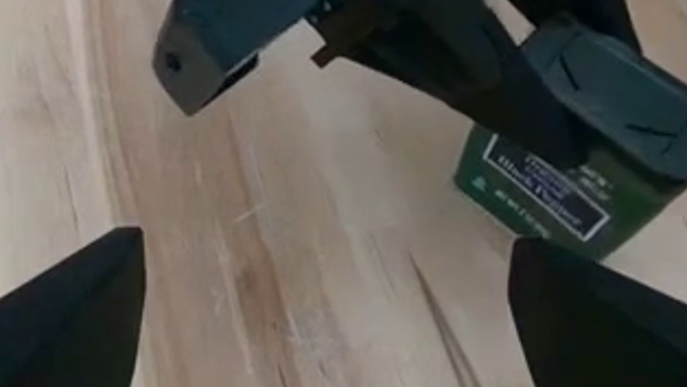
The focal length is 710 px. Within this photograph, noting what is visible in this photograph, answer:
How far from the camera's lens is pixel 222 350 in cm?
24.5

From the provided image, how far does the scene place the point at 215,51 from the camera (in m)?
0.148

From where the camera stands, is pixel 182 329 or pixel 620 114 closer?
pixel 620 114

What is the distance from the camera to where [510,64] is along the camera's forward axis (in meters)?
0.196

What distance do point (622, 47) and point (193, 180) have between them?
6.13 inches

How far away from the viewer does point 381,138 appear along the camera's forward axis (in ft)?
0.941

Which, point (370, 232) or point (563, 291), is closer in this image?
point (563, 291)

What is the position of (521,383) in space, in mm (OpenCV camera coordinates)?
(59, 63, 250)

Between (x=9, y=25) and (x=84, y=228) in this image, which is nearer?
(x=84, y=228)

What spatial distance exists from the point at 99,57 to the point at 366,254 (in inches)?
5.58

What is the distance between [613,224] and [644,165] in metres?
0.030

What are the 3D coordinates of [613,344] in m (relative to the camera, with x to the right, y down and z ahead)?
(0.030, 0.017, 0.085)

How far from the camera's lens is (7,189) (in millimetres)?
263

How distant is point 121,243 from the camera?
96mm

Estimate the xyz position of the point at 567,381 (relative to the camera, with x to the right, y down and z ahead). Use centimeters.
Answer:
(2.8, 2.4, 9.5)

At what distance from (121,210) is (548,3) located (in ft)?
0.547

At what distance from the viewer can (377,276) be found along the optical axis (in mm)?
261

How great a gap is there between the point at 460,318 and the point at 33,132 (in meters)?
0.180

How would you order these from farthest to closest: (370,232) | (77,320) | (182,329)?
(370,232) > (182,329) > (77,320)

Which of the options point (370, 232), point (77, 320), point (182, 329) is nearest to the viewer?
point (77, 320)

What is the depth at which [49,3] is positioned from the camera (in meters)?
0.304

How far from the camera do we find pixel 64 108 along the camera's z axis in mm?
281

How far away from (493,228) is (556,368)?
17.9 cm
